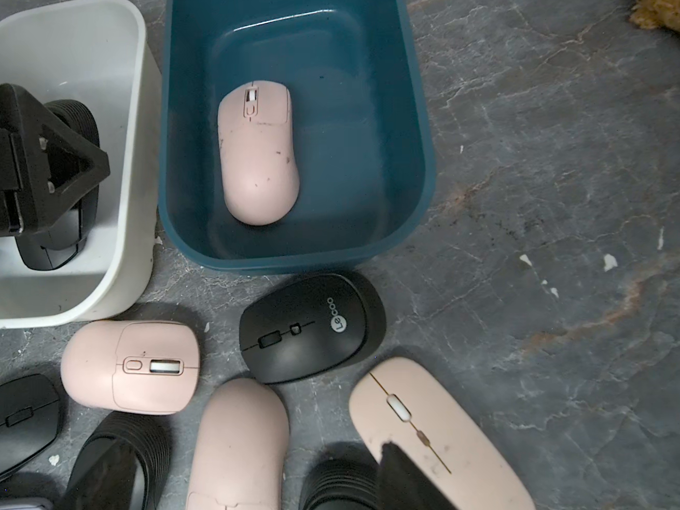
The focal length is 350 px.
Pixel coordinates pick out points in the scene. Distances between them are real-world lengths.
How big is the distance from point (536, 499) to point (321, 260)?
0.180 metres

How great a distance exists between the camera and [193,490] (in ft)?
0.629

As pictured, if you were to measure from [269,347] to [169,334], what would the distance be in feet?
0.230

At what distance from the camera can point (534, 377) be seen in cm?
24.9

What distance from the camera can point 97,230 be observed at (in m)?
0.259

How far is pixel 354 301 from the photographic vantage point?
0.739 feet

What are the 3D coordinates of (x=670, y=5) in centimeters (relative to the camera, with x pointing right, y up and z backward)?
(21.2, 15.4, -29.2)

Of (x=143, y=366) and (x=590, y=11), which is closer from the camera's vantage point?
(x=143, y=366)

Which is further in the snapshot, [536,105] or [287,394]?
[536,105]

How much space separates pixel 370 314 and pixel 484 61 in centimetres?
21.6

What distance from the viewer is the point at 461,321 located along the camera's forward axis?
0.838 ft

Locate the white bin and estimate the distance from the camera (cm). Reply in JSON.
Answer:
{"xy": [136, 137], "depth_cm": 21.6}

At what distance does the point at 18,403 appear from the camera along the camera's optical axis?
203mm

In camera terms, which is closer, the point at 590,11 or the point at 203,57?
the point at 203,57

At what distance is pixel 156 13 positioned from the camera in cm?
32.3

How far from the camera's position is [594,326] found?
25.8cm

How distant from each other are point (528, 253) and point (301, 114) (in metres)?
0.190

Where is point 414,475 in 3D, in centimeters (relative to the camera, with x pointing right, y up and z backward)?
(1.6, -4.7, -8.4)
